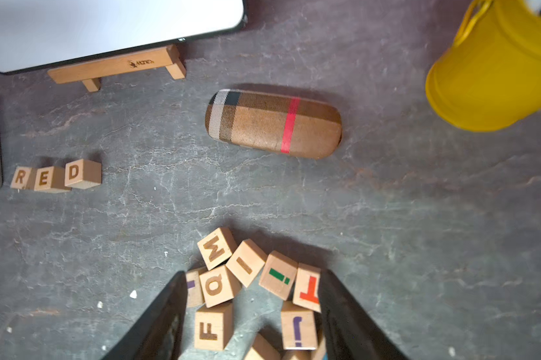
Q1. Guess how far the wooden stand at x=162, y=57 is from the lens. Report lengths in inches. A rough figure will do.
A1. About 11 in

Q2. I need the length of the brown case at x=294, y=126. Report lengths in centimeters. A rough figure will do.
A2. About 16 cm

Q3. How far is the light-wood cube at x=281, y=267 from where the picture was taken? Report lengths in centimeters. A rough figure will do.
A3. About 21 cm

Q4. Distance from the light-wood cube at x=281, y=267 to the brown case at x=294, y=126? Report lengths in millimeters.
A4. About 134 mm

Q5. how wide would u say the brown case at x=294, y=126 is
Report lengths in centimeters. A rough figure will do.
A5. About 6 cm

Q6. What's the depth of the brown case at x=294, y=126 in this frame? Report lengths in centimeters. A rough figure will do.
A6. About 24 cm

